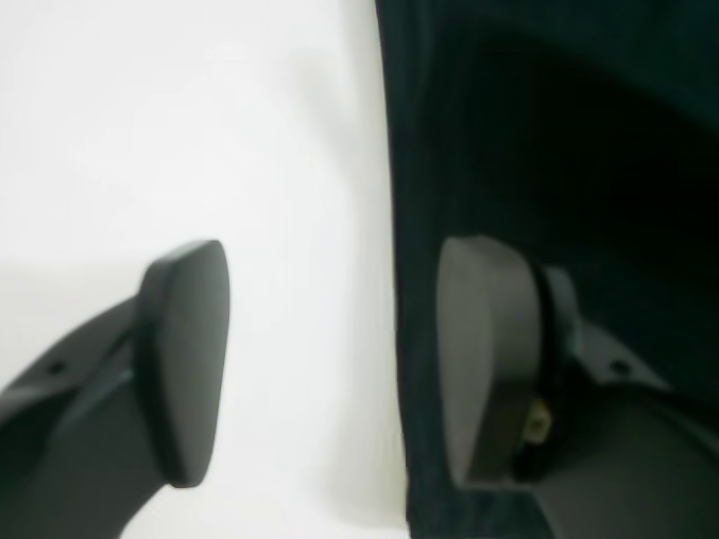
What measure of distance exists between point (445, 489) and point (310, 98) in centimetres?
13.0

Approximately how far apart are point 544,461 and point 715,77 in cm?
14.2

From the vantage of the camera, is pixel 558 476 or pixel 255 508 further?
pixel 255 508

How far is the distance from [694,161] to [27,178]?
218 millimetres

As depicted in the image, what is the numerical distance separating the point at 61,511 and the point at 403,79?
0.506ft

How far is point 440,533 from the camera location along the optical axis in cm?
17.0

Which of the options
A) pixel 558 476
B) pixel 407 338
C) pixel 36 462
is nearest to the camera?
pixel 36 462

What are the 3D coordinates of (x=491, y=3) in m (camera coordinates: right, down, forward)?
(0.041, -0.082, 0.185)

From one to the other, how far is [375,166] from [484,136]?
0.035 m

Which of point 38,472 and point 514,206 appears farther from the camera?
point 514,206

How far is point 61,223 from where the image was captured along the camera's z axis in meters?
0.200

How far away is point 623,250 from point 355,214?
0.083 meters

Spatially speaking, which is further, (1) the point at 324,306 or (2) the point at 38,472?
(1) the point at 324,306

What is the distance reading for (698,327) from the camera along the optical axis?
175 millimetres

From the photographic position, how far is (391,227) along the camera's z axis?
183mm

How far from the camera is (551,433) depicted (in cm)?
8.7

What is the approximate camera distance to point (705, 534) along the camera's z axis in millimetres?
62

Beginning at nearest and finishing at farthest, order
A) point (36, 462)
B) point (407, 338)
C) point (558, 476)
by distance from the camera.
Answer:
point (36, 462) < point (558, 476) < point (407, 338)

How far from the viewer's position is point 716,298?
0.574ft

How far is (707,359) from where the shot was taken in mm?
173

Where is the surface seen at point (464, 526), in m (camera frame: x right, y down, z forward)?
(0.032, 0.078, 0.169)

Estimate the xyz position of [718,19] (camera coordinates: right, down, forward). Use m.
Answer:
(0.105, -0.073, 0.174)

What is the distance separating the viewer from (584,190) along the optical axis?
17.9 cm
